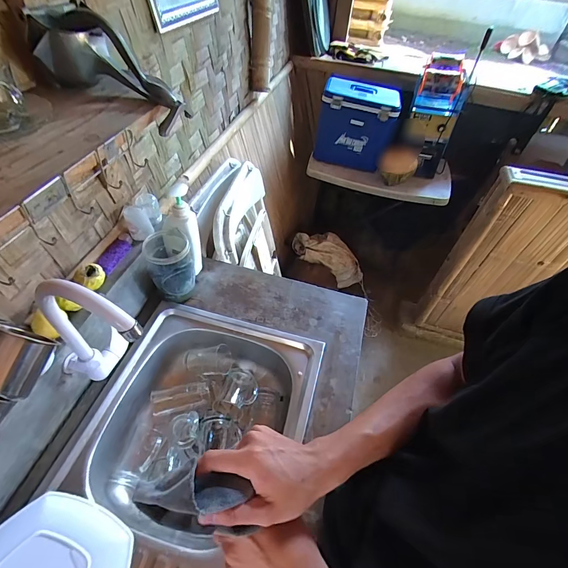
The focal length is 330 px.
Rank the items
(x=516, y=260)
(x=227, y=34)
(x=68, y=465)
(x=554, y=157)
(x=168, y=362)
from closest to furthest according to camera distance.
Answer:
1. (x=68, y=465)
2. (x=168, y=362)
3. (x=227, y=34)
4. (x=516, y=260)
5. (x=554, y=157)

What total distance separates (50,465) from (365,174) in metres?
1.727

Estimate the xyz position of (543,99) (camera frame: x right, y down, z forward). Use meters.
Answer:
(1.257, -0.893, 1.602)

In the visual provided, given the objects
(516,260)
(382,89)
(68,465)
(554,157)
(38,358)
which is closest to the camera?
(38,358)

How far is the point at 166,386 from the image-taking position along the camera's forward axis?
0.775m

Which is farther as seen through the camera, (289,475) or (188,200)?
(188,200)

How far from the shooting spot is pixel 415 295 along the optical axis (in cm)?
192.1

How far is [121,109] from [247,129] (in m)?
0.924

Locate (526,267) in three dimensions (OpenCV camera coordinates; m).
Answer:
(0.988, -0.069, 1.345)

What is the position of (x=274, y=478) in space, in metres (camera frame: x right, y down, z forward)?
(-0.009, 0.193, 0.327)

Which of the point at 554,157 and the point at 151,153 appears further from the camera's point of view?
the point at 554,157

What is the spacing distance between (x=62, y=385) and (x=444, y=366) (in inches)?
25.52

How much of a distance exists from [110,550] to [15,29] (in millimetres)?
789

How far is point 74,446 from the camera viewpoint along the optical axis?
596 mm

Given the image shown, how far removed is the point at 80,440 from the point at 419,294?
1.778m

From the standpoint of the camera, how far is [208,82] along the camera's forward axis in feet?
3.481

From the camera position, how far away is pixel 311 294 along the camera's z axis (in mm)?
850

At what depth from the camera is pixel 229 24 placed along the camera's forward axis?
1111 mm

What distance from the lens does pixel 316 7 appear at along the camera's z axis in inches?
66.41

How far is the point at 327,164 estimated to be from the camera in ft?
5.622

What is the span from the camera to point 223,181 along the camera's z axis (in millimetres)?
1055

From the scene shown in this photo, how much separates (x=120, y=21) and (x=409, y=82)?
1425mm

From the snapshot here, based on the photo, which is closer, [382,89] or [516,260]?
[516,260]
